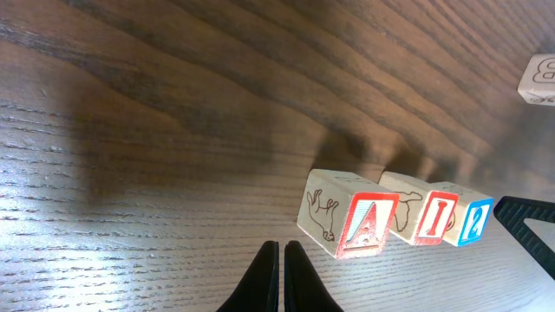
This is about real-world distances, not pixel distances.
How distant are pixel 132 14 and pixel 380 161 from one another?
133 mm

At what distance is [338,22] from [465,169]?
0.519 feet

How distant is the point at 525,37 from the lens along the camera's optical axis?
0.199 metres

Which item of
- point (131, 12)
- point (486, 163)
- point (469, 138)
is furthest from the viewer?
point (486, 163)

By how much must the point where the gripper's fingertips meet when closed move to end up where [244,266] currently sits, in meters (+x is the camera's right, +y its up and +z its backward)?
(-0.015, -0.017, -0.035)

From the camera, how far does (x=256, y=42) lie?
0.104 m

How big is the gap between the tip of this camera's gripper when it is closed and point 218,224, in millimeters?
34

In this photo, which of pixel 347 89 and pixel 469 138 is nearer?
pixel 347 89

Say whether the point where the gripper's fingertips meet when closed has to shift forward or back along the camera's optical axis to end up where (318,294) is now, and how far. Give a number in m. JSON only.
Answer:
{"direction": "back", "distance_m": 0.035}

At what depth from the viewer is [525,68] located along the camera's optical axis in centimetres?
21.1

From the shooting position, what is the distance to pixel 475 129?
0.656 ft

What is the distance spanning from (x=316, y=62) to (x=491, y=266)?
1.019 ft

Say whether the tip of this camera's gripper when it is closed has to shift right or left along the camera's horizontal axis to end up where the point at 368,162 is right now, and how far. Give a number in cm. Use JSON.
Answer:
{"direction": "right", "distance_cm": 4.9}

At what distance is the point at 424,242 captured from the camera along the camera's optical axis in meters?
0.147

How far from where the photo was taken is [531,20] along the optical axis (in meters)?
0.196

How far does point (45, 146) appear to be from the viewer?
8.2 cm

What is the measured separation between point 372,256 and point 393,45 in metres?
0.126

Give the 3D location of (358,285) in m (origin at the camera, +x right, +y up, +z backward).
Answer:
(0.051, -0.084, -0.181)

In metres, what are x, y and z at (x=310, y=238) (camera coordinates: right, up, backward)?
(0.016, -0.043, -0.147)

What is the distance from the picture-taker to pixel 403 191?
0.482 ft

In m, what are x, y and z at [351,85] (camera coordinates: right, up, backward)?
(0.034, 0.033, -0.132)

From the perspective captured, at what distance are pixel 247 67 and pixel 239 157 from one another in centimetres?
3.5

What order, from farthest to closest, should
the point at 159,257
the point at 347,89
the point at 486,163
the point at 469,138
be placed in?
the point at 486,163 > the point at 469,138 > the point at 347,89 > the point at 159,257

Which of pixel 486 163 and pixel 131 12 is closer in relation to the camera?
pixel 131 12

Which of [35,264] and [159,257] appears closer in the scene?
[35,264]

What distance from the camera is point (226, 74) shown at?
0.335ft
